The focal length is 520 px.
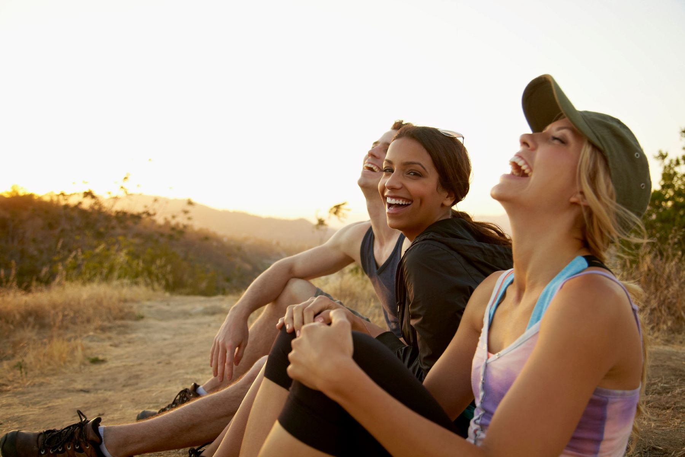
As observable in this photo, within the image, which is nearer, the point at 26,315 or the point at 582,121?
the point at 582,121

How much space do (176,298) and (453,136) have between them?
259 inches

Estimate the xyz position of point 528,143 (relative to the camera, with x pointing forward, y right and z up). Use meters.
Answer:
(1.48, 0.53, 0.24)

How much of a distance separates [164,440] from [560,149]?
2028 mm

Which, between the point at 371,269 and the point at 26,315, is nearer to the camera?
the point at 371,269

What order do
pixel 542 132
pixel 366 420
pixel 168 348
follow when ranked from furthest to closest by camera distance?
pixel 168 348 → pixel 542 132 → pixel 366 420

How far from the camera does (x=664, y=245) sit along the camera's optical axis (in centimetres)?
577

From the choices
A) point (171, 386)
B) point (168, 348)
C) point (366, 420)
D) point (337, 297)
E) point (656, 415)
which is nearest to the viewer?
point (366, 420)

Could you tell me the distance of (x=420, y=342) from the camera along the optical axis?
1.91 metres

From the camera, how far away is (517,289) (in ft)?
4.88

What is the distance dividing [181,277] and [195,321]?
331cm

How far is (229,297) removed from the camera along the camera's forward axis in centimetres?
787

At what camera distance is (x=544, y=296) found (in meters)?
1.31

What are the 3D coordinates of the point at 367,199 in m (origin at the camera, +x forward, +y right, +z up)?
(3.09, 0.15, 0.17)

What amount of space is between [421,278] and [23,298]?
18.8ft

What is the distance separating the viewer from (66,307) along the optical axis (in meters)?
5.98

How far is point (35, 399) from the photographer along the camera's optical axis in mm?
3637

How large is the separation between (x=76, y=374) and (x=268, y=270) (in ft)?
7.60

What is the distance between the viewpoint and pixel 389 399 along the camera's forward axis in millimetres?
1204

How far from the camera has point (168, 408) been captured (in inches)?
114

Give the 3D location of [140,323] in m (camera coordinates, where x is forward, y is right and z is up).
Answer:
(6.21, -2.41, -1.13)

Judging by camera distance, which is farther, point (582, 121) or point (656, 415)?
point (656, 415)

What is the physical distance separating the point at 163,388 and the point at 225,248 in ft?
56.9
